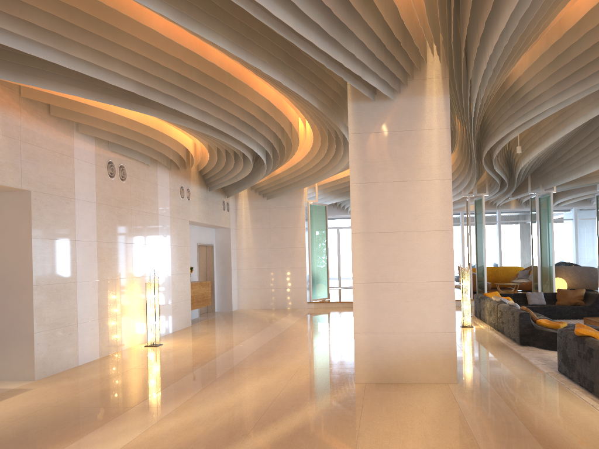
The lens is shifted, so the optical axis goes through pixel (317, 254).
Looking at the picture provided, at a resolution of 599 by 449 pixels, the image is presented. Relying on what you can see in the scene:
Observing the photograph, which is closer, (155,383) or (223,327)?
(155,383)

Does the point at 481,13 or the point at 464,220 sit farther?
the point at 464,220

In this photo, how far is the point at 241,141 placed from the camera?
909 centimetres

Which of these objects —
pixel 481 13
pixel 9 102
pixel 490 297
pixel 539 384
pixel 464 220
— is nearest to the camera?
pixel 481 13

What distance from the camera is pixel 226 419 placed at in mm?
5136

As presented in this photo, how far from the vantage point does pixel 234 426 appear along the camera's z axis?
491 cm

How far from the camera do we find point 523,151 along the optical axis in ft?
35.2

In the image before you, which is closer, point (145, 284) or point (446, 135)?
point (446, 135)

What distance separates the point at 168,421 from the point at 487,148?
7.43 meters

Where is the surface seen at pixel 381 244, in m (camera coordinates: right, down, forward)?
(0.80, -0.13, 6.45)

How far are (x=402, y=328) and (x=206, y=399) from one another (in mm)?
2472

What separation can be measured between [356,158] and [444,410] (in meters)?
3.16

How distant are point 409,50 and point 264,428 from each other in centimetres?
433

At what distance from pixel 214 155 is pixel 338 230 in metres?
12.3

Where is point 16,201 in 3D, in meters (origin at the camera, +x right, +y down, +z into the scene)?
(-4.13, -0.73, 7.12)

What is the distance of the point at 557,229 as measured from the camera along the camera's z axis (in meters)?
22.6

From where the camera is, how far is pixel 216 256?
53.5 ft

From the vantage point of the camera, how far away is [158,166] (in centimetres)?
1114

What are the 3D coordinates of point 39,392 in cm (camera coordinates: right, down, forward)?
(-344, 171, 642)

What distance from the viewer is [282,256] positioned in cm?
1665

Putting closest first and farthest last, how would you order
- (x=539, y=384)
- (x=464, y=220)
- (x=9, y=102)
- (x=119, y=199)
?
1. (x=539, y=384)
2. (x=9, y=102)
3. (x=119, y=199)
4. (x=464, y=220)

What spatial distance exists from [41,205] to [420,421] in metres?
5.87

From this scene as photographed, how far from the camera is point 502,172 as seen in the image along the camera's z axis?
42.3ft
